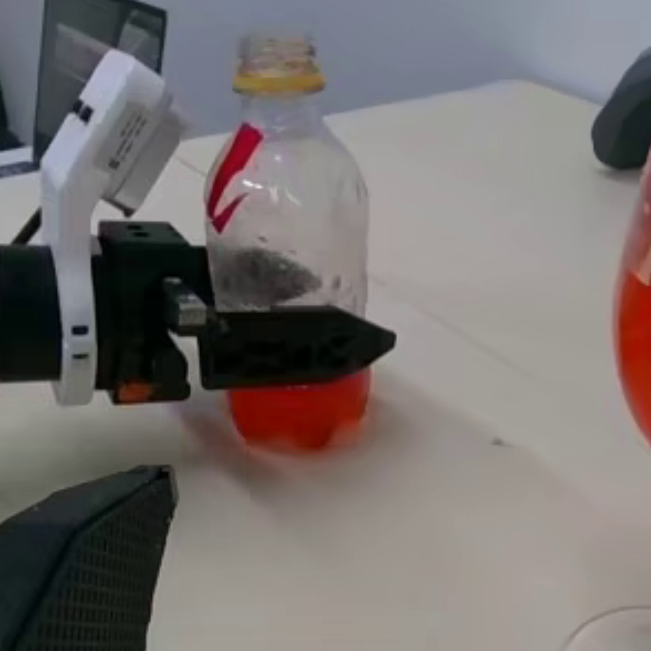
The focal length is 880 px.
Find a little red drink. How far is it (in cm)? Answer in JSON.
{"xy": [293, 412], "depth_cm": 35.6}
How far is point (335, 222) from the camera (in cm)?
32.2
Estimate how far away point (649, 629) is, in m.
0.28
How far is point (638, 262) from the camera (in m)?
0.19
